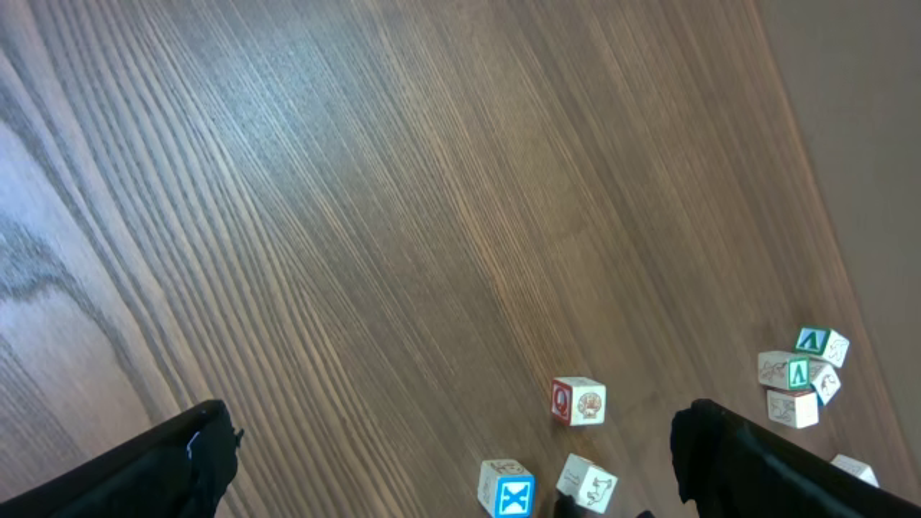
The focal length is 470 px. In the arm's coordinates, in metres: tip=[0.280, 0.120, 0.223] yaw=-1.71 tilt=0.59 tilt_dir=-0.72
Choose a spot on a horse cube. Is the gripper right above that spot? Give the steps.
Horse cube: at (507, 484)
Where the gripper would land: (339, 316)
Error right in the picture ~ 0.114 m
Error up in the picture ~ -0.118 m
Picture right, in the arm's axes = (cos(yaw), sin(yaw)) = (cos(-1.71), sin(-1.71)) = (-0.139, -0.990)
Picture up, in the arm's axes = (-sin(yaw), cos(yaw)) = (0.990, -0.139)
Move = error right * picture right + error up * picture up = 0.114 * (-0.139, -0.990) + (-0.118) * (0.990, -0.139) = (-0.133, -0.096) m
Target = tip + move = (0.280, 0.120) + (-0.133, -0.096) = (0.147, 0.024) m
Length of the move = sqrt((-0.133)**2 + (-0.096)**2) = 0.164 m
Lined up (within 0.02 m)? 0.164 >= 0.02, so no
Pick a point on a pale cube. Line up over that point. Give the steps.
Pale cube: at (577, 393)
Where the gripper would land: (339, 316)
Error right in the picture ~ 0.172 m
Error up in the picture ~ -0.060 m
Picture right, in the arm's axes = (cos(yaw), sin(yaw)) = (cos(-1.71), sin(-1.71)) = (-0.139, -0.990)
Picture up, in the arm's axes = (-sin(yaw), cos(yaw)) = (0.990, -0.139)
Move = error right * picture right + error up * picture up = 0.172 * (-0.139, -0.990) + (-0.060) * (0.990, -0.139) = (-0.083, -0.162) m
Target = tip + move = (0.280, 0.120) + (-0.083, -0.162) = (0.197, -0.042) m
Length of the move = sqrt((-0.083)**2 + (-0.162)**2) = 0.182 m
Lined up before moving (within 0.02 m)? 0.182 >= 0.02, so no
